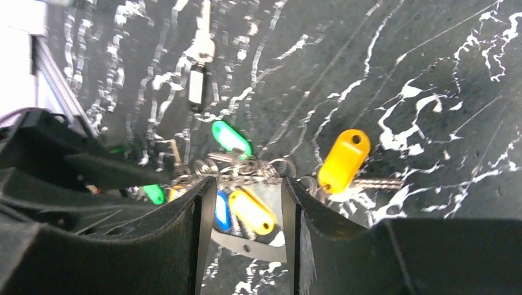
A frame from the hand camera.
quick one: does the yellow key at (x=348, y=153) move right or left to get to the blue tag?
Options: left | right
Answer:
left
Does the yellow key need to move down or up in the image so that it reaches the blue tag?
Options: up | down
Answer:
down
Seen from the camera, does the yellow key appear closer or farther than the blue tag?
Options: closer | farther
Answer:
closer
